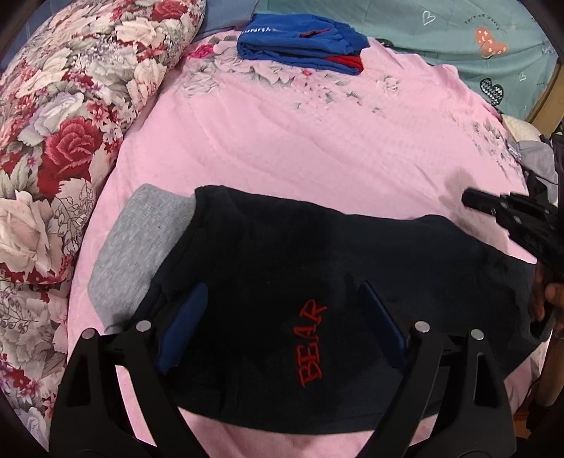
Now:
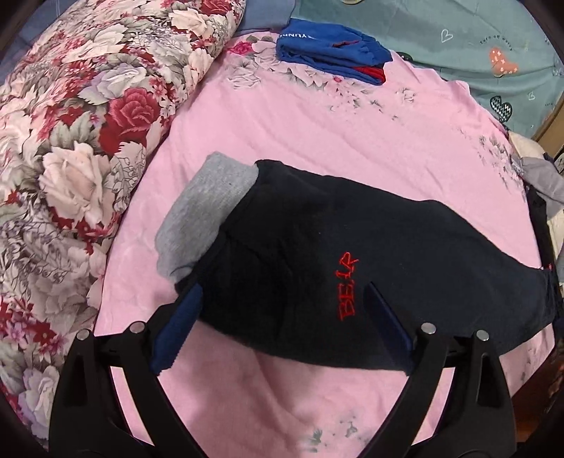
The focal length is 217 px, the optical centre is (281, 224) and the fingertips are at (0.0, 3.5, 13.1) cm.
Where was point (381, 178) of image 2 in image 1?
[360, 184]
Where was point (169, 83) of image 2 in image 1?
[109, 105]
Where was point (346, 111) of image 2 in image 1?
[316, 108]
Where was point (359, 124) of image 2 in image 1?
[332, 121]
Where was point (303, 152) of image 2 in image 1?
[260, 164]
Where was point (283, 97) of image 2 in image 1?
[243, 100]
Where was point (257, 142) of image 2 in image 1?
[207, 157]
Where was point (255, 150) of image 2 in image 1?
[204, 168]
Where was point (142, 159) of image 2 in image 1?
[88, 193]
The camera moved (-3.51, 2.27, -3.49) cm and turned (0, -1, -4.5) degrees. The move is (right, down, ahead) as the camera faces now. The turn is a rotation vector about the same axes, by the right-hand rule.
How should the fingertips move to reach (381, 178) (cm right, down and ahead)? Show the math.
Match in image 1: (360, 184)
Lens distortion: too large to triangulate
Depth by eye ≈ 23.5 cm
Right of the camera ≈ 11.9 cm
Down from the camera ≈ -5.5 cm
From the fingertips = (right, down, depth) − fingertips = (11.9, -5.5, 23.5) − (0.0, 3.5, 13.1) = (11.9, -9.0, 10.4) cm
Would the fingertips close on that exact spot? no
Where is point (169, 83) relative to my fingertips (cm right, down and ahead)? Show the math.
Match in image 1: (109, 105)
Lens distortion: too large to triangulate
Depth by eye ≈ 17.7 cm
Right of the camera ≈ -12.3 cm
Down from the camera ≈ -15.4 cm
From the fingertips = (right, down, depth) − fingertips = (-12.3, -15.4, 17.7) − (0.0, 3.5, 13.1) = (-12.3, -18.9, 4.6) cm
Would the fingertips close on that exact spot? no
